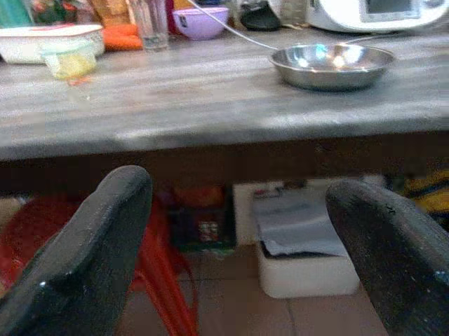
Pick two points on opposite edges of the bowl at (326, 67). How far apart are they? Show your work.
Physical size ≈ 12.2 cm
Endpoints: (276, 67), (386, 67)
Apparent size = 386 - 276 = 110 px
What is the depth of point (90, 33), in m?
0.540
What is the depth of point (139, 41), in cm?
61.9
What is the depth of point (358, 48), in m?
0.385
